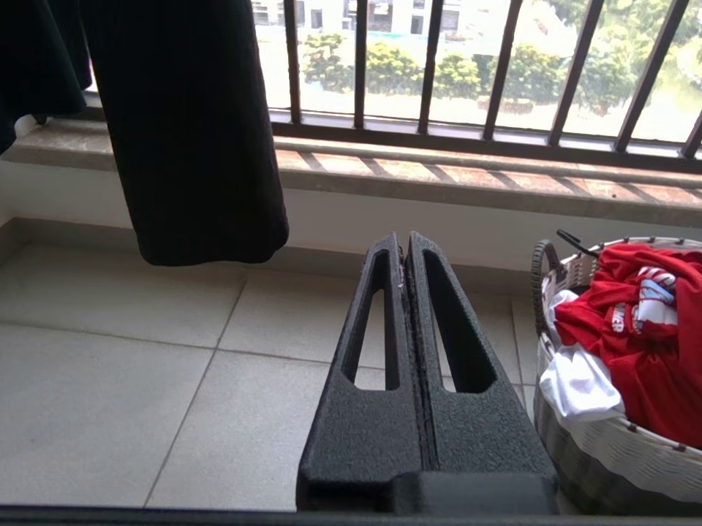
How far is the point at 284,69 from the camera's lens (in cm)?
93.1

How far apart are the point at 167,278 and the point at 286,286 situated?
0.894 feet

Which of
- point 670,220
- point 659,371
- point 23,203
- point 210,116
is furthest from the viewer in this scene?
point 23,203

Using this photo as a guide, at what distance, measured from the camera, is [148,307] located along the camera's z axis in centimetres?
102.2

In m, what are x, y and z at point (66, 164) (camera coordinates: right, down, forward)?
(-0.596, -0.207, 1.009)

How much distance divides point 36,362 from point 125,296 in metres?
0.206

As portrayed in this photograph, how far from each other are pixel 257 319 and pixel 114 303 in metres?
0.317

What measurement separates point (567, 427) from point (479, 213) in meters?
0.515

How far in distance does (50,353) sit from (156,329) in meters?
0.201

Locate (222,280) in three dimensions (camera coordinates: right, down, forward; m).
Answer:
(-0.288, 0.038, 1.080)

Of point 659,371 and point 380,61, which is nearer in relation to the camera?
point 659,371

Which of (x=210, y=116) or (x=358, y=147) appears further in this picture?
(x=358, y=147)

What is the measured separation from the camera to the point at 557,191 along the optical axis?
880 millimetres

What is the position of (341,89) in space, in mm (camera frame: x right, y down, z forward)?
(-17, -346, 950)

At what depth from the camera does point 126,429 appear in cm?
84.3

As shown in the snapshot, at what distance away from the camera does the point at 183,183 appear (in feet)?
1.119

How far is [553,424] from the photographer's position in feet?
1.722

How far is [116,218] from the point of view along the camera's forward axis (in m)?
1.094

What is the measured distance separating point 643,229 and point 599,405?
0.564 meters

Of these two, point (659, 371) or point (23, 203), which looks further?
point (23, 203)

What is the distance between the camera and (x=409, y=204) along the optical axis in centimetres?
93.8

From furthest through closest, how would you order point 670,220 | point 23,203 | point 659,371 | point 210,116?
1. point 23,203
2. point 670,220
3. point 659,371
4. point 210,116

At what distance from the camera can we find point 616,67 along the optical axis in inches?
33.47
